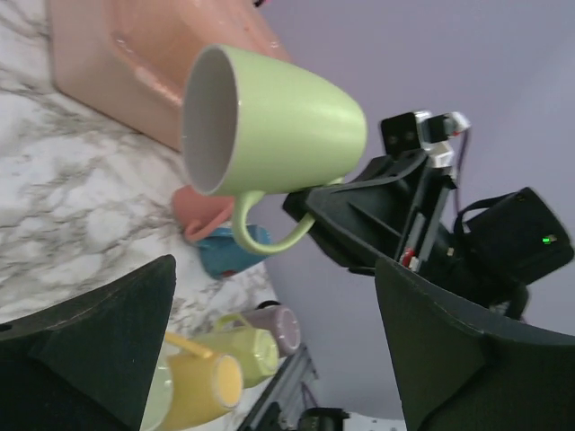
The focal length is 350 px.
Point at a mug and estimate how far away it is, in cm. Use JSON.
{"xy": [268, 127], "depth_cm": 18.5}
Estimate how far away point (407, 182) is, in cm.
26.3
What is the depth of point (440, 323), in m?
0.084
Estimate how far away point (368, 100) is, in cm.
72.8
